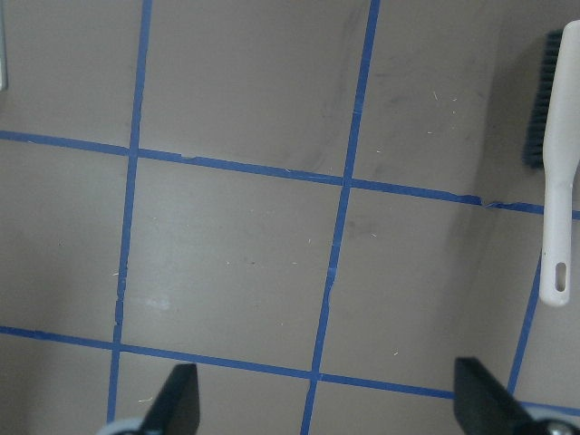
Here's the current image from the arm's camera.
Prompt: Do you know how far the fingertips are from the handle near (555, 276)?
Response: Around 33.6 cm, I'd say.

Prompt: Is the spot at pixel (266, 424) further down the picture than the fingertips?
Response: Yes.

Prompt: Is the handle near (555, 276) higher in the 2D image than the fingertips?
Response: Yes.

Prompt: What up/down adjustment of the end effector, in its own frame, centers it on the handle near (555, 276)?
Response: It's 2.2 cm down in the gripper's frame.

